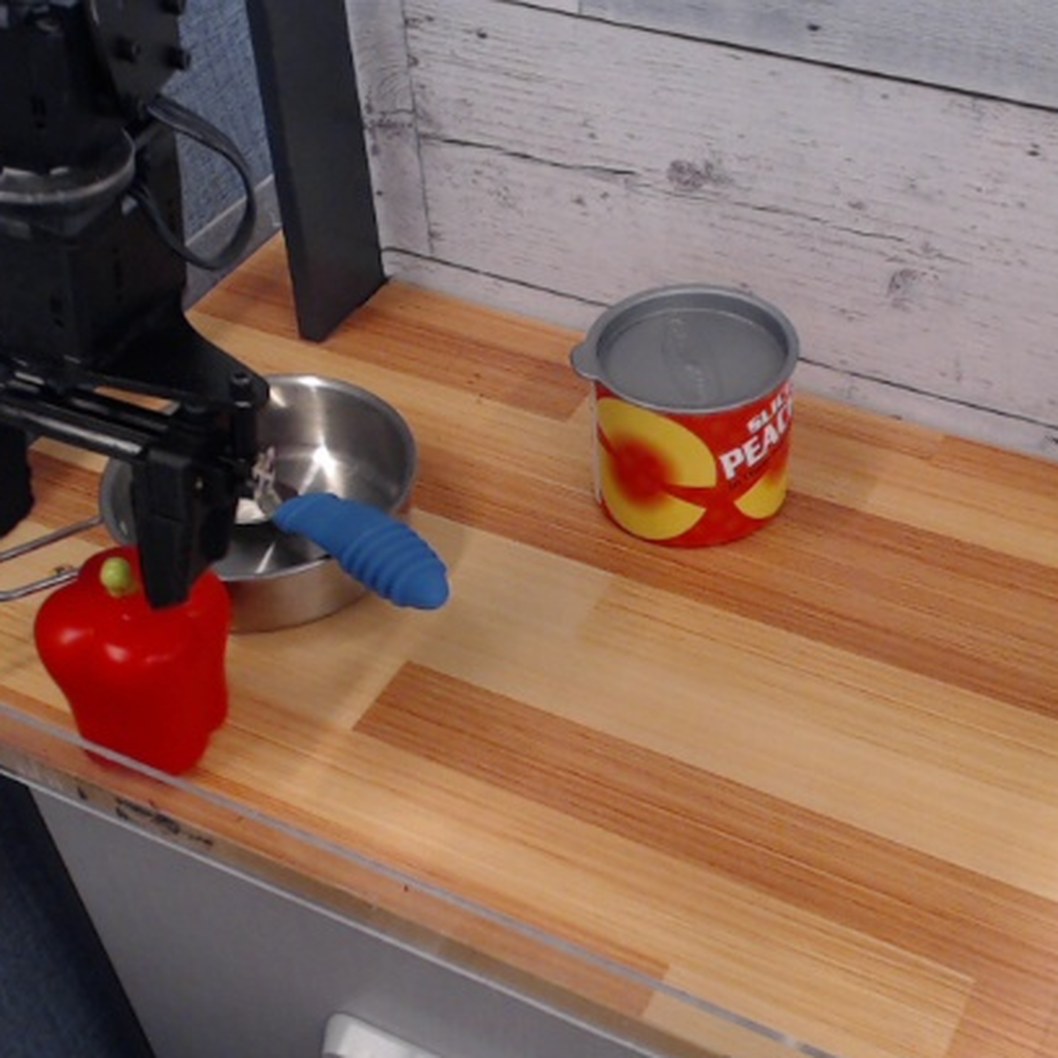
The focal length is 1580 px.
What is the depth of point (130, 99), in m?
0.325
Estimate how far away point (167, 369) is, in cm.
35.8
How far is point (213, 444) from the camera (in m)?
0.369
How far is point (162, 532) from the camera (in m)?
0.373
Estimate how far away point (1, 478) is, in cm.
40.4
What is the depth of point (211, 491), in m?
0.375
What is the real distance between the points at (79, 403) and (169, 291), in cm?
3.4
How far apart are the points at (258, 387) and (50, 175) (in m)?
0.062
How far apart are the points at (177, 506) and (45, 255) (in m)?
0.063
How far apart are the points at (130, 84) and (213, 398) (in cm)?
6.8
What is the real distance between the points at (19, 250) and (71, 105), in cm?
3.7
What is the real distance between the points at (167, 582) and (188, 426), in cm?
4.3
